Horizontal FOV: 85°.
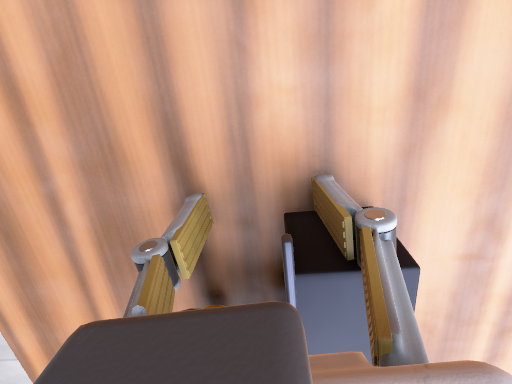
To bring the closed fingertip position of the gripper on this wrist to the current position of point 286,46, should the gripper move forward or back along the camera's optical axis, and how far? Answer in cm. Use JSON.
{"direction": "back", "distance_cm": 2.1}

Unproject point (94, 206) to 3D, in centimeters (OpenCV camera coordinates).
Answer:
(-11.4, 1.0, 19.6)

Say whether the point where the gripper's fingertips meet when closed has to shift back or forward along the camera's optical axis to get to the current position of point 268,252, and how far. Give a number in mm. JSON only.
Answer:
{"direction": "forward", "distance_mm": 31}

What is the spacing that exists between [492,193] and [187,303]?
0.231 meters

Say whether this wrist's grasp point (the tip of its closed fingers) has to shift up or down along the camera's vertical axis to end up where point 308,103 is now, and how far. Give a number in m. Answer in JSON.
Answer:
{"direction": "up", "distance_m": 0.064}

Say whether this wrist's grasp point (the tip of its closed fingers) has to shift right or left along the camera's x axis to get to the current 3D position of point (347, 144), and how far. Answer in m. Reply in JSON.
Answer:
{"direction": "right", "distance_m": 0.052}

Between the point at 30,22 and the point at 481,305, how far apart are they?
351mm

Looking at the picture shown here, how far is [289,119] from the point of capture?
6.53 inches

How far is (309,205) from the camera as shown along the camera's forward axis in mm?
187

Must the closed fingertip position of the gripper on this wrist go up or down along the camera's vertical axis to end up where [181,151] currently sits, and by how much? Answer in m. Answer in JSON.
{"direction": "up", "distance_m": 0.038}

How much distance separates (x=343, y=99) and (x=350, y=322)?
4.74 inches

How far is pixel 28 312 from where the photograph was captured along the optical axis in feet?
0.788

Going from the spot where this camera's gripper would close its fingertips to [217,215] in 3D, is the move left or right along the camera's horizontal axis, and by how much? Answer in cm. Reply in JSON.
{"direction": "left", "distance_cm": 3.1}

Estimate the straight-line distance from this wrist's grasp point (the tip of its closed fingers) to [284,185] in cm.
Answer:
2.4

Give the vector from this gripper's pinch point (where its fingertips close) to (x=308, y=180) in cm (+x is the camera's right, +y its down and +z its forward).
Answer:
(3.0, -2.0, 0.8)

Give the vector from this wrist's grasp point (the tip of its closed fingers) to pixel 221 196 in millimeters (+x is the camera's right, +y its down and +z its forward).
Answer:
(-27, -9, 15)

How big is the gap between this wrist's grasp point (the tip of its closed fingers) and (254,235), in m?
0.032

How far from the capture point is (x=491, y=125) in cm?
16.1

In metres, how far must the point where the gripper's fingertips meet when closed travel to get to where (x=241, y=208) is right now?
0.023

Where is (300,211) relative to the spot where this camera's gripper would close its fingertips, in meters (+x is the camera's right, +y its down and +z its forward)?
(0.026, 0.001, 0.016)
